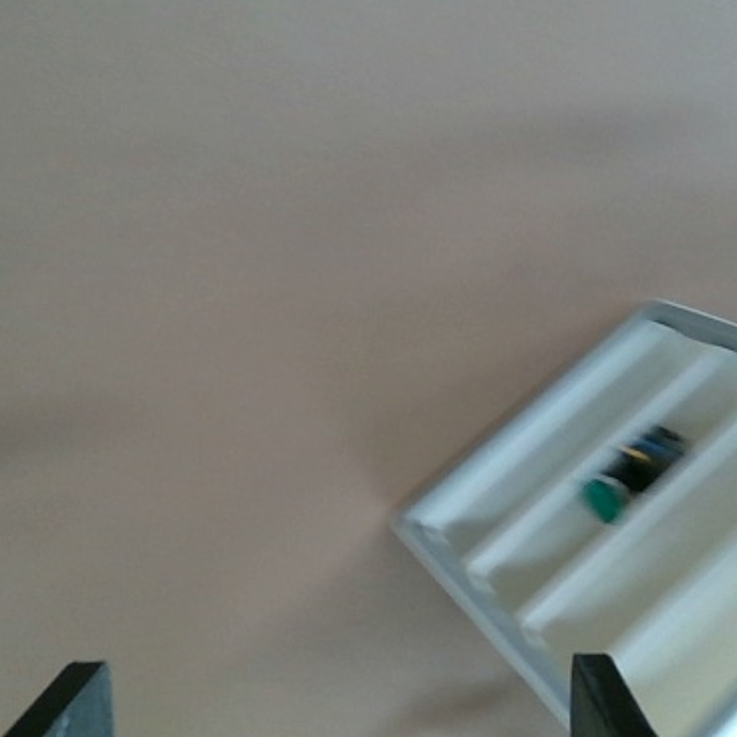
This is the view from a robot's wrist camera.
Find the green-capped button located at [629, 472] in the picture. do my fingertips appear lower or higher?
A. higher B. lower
B
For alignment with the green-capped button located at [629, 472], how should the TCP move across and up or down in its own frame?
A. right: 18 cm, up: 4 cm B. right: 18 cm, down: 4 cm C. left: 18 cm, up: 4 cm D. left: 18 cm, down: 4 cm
B
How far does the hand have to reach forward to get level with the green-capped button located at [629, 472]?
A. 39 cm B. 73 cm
A
